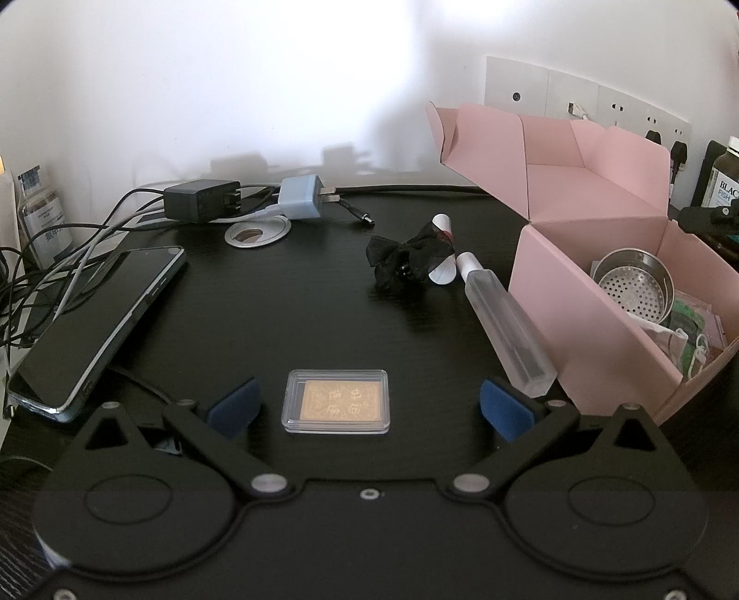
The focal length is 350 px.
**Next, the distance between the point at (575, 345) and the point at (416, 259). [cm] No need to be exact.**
10 centimetres

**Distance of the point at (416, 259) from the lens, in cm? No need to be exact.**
20 centimetres

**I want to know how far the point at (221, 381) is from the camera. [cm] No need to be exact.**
16 centimetres

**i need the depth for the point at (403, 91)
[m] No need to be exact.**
0.32 metres

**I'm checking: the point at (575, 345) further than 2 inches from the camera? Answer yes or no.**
yes

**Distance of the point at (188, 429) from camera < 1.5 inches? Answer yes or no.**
no

